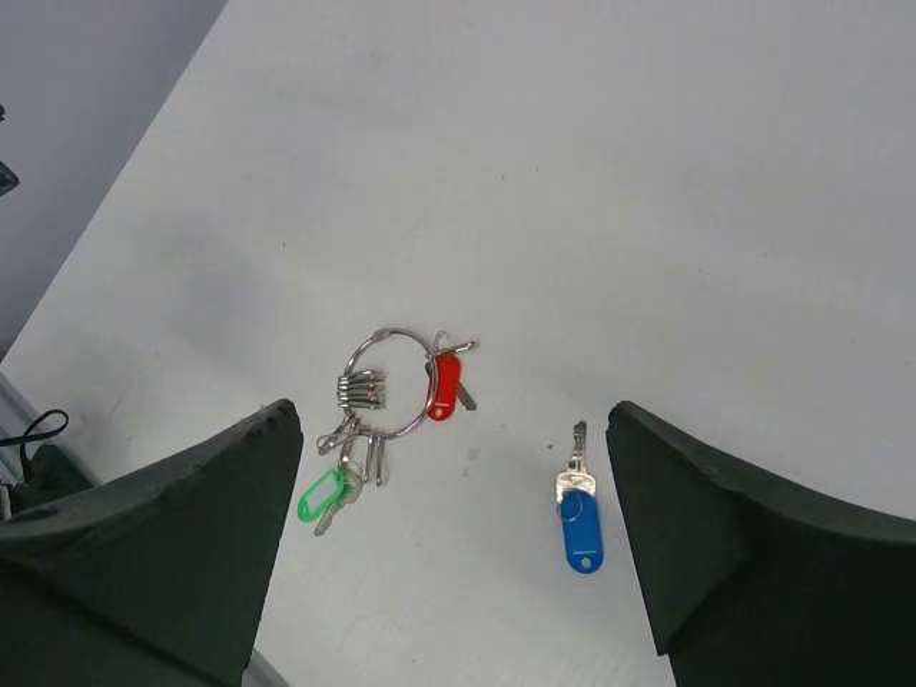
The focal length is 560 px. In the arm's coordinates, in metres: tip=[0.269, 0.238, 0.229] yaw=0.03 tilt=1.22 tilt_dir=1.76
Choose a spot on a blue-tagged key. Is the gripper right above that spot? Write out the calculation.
Blue-tagged key: at (577, 507)
Going straight down, the gripper lands at: (598, 475)
Offset right in the picture ≈ -0.014 m
Offset up in the picture ≈ -0.019 m
Picture right, in the arm's axes = (cos(yaw), sin(yaw)) = (cos(0.03), sin(0.03)) = (1.000, 0.030)
Picture up, in the arm's axes = (-sin(yaw), cos(yaw)) = (-0.030, 1.000)
Move = offset right * picture right + offset up * picture up = -0.014 * (1.000, 0.030) + (-0.019) * (-0.030, 1.000) = (-0.013, -0.019) m
Goal = tip + move = (0.269, 0.238) + (-0.013, -0.019) = (0.256, 0.219) m
Distance to move = sqrt((-0.013)^2 + (-0.019)^2) = 0.023 m
Lined up (within 0.02 m)? 0.023 >= 0.02, so no
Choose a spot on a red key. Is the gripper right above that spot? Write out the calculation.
Red key: at (447, 364)
Going straight down, the gripper lands at: (598, 475)
Offset right in the picture ≈ -0.101 m
Offset up in the picture ≈ 0.081 m
Picture right, in the arm's axes = (cos(yaw), sin(yaw)) = (cos(0.03), sin(0.03)) = (1.000, 0.030)
Picture up, in the arm's axes = (-sin(yaw), cos(yaw)) = (-0.030, 1.000)
Move = offset right * picture right + offset up * picture up = -0.101 * (1.000, 0.030) + 0.081 * (-0.030, 1.000) = (-0.103, 0.078) m
Goal = tip + move = (0.269, 0.238) + (-0.103, 0.078) = (0.166, 0.316) m
Distance to move = sqrt((-0.103)^2 + 0.078^2) = 0.129 m
Lined up (within 0.02 m)? 0.129 >= 0.02, so no
